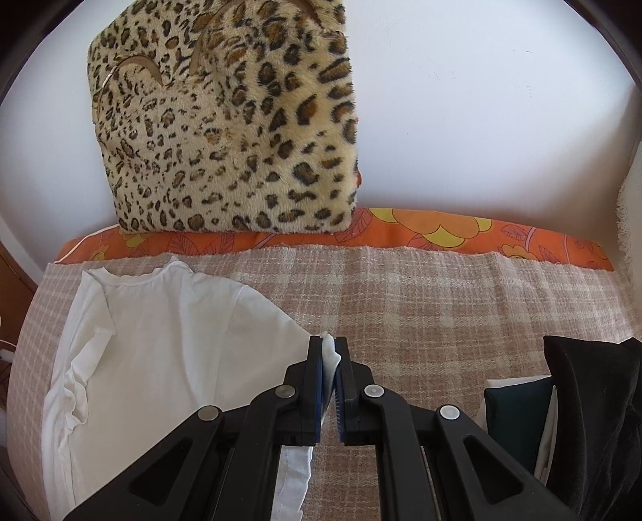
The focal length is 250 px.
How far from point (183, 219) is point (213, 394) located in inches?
8.02

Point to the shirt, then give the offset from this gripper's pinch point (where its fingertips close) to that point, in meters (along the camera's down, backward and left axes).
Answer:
[161,333], offset (0.014, -0.061, 0.152)

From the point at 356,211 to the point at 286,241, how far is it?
3.38 inches

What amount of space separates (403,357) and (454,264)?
10.6 cm

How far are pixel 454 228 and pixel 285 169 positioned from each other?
0.194 m

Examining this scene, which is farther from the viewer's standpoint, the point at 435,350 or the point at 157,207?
the point at 157,207

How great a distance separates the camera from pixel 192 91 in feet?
0.565

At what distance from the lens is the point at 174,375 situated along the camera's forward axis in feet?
0.543

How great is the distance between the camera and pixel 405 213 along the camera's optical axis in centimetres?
26.4

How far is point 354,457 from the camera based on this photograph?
12.3 centimetres

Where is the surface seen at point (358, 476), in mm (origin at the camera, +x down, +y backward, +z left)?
(122, -115, -22)

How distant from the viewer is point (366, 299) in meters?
0.190

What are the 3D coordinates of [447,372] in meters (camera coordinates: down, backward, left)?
(0.067, -0.152, -0.089)

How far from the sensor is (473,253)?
0.731 ft

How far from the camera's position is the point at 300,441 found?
62 millimetres

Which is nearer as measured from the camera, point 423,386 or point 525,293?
point 423,386

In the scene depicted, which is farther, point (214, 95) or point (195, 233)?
point (195, 233)

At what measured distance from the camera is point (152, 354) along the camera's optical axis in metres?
0.177

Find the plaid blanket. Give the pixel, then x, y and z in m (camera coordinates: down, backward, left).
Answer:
(441, 305), at (0.022, -0.184, -0.097)
